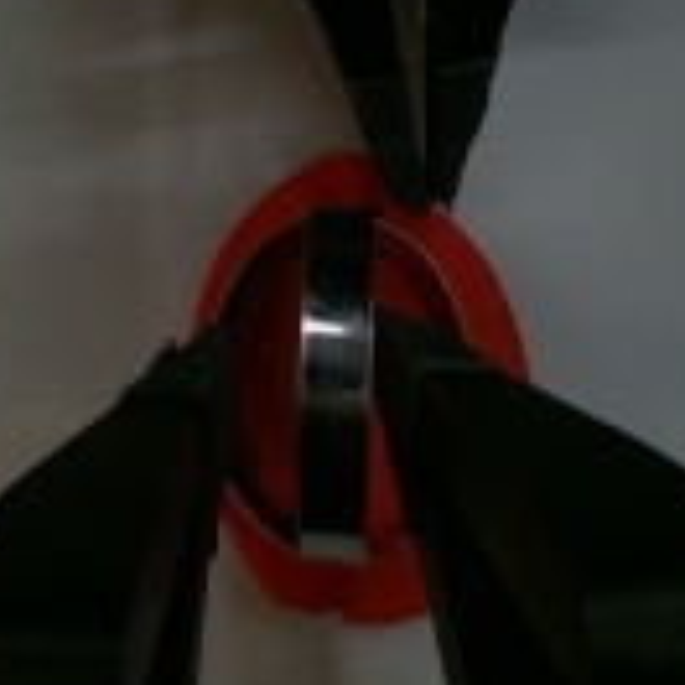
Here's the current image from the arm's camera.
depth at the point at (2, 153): 212 millimetres
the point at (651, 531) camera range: 81 millimetres
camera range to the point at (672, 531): 81 millimetres
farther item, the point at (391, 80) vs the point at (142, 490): The point at (391, 80)
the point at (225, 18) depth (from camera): 214 millimetres
